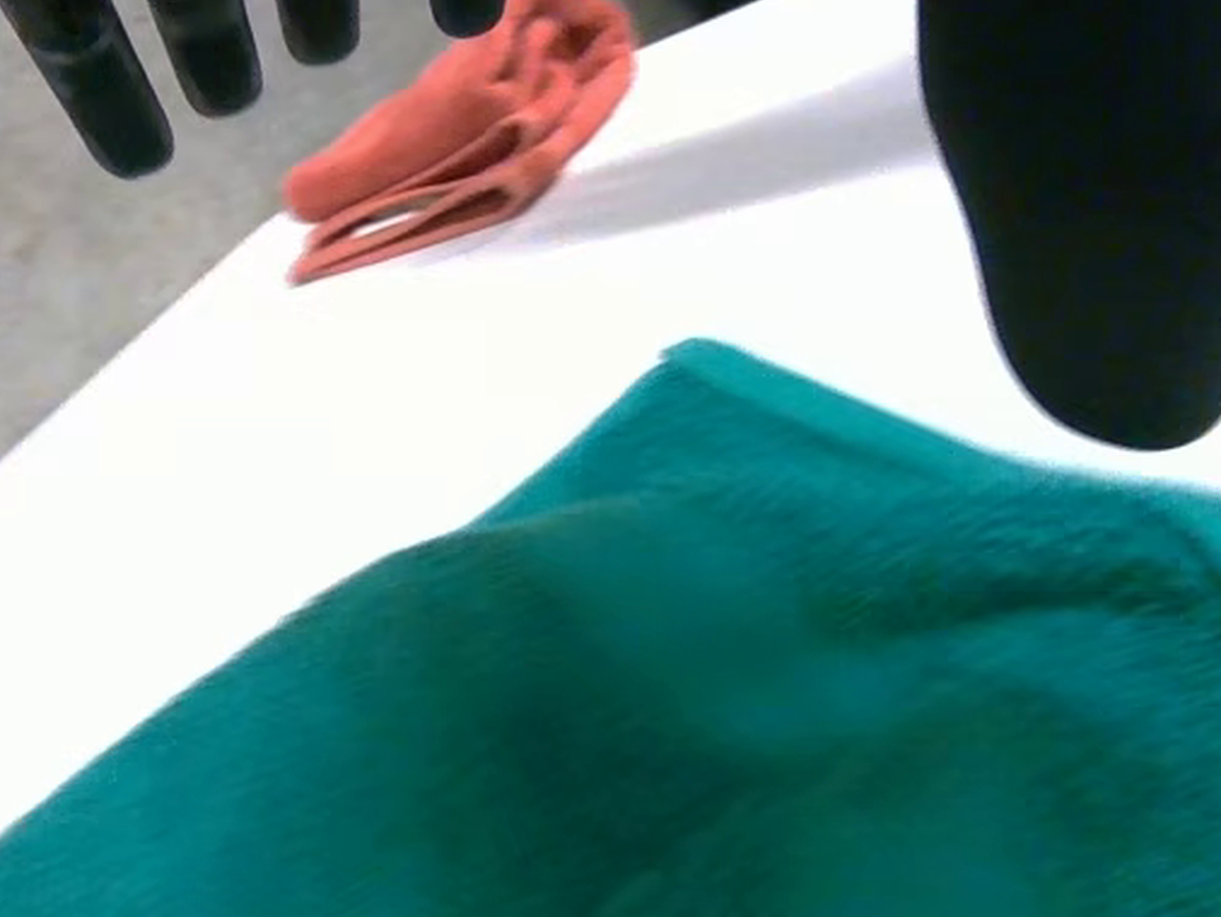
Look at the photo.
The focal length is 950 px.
the towel at (462, 153) range from camera: 537 mm
est. length of the towel at (462, 153): 268 mm
